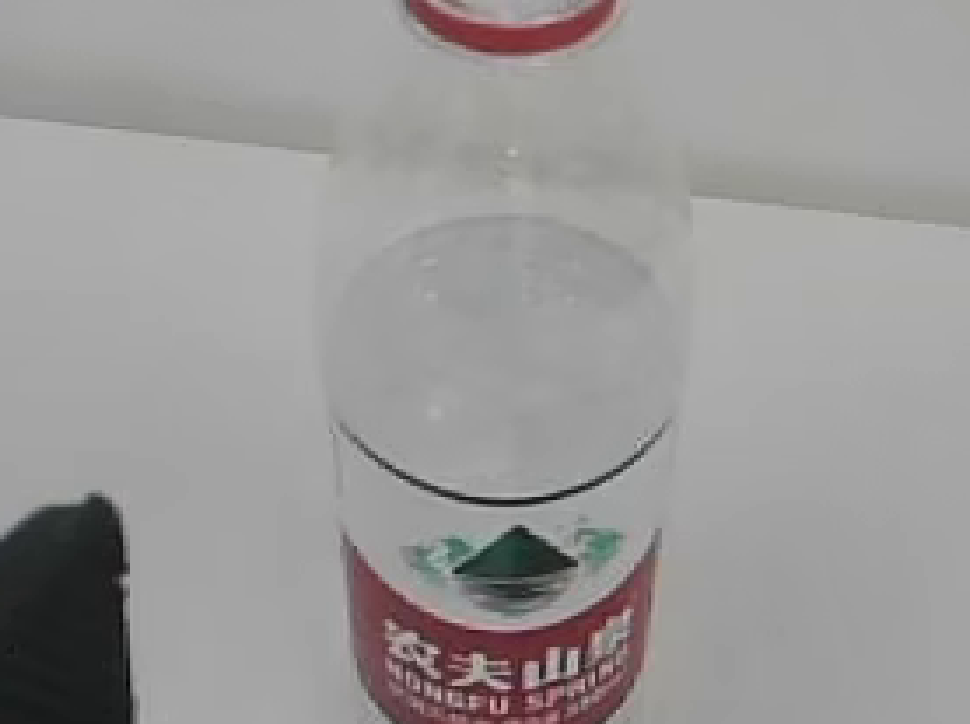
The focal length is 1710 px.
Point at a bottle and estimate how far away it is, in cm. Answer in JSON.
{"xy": [499, 368], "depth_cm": 26.9}
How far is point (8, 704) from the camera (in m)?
0.096
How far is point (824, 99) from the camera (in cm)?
50.6
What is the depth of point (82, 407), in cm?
45.0
